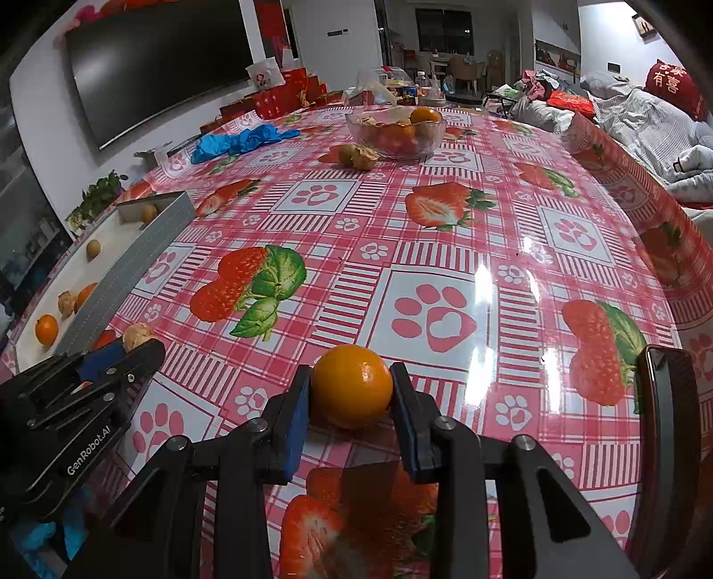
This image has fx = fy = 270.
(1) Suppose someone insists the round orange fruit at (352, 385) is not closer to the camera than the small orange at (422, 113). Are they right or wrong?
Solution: Wrong
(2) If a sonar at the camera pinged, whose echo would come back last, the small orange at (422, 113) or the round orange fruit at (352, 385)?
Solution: The small orange
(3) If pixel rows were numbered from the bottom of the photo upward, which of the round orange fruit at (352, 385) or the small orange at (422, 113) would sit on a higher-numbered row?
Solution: The small orange
